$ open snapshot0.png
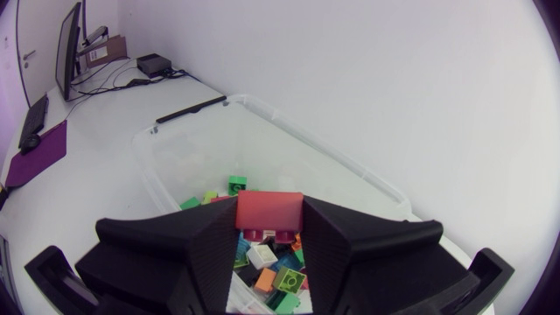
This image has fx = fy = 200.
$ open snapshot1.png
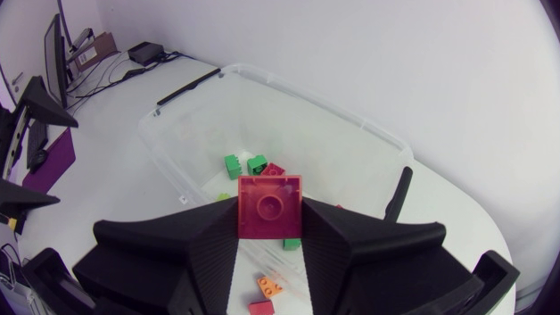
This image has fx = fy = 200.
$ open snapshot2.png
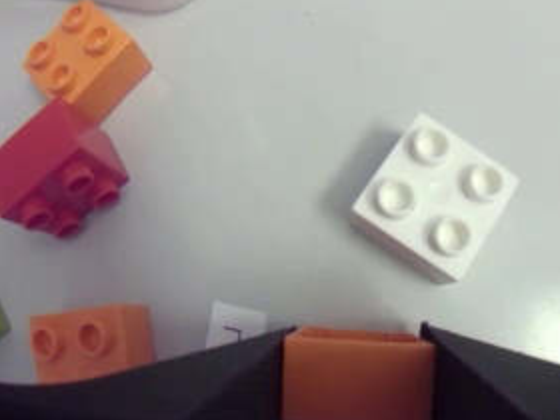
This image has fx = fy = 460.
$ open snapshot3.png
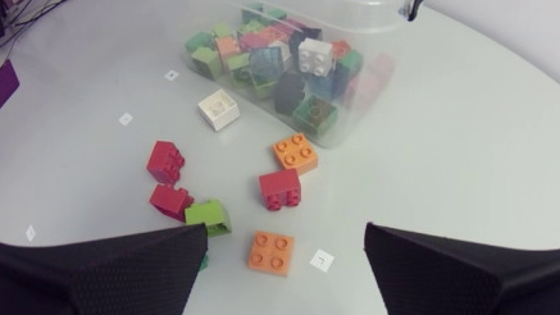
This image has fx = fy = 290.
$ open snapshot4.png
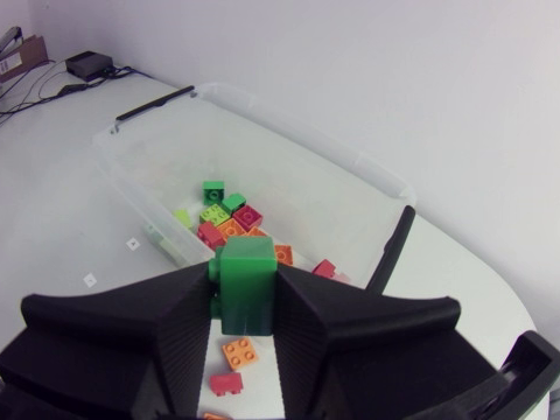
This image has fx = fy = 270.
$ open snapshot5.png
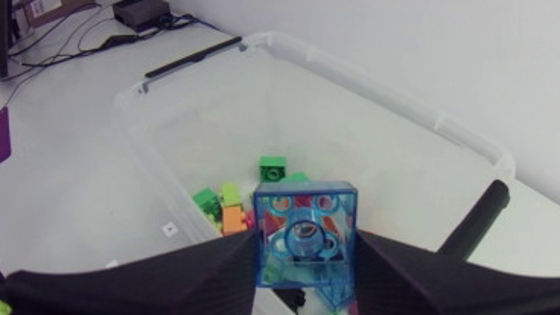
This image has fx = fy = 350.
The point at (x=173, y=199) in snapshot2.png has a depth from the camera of 0.13 metres.
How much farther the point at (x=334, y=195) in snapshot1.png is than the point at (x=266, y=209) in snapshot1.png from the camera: 0.22 metres.
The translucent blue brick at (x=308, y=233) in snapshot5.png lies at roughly 0.10 metres from the camera.
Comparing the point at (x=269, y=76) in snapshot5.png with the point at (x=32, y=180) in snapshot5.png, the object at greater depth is the point at (x=32, y=180) in snapshot5.png.
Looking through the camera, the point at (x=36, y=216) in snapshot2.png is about 0.11 metres away.
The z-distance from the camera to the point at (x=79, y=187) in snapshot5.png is 0.45 metres.
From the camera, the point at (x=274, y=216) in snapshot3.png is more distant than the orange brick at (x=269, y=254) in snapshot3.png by 0.04 metres.
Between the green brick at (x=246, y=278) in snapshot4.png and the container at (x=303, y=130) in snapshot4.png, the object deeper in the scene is the container.
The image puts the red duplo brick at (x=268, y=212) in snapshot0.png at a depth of 0.09 metres.
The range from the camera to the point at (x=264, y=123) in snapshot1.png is 0.32 metres.
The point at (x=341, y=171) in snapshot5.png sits 0.35 metres from the camera.
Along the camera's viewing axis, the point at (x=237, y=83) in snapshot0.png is 0.61 metres out.
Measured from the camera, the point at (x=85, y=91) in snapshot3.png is 0.37 metres away.
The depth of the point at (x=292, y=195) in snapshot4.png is 0.33 metres.
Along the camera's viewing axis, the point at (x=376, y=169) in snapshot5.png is 0.31 metres out.
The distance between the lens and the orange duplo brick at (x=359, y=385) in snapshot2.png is 0.08 metres.
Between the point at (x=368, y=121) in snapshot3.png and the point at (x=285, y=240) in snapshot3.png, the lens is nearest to the point at (x=285, y=240) in snapshot3.png.
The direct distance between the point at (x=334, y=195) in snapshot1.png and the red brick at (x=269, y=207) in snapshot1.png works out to 0.24 metres.
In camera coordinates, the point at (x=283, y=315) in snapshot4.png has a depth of 0.08 metres.
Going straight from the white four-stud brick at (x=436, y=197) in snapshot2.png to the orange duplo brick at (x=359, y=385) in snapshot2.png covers 0.05 metres.
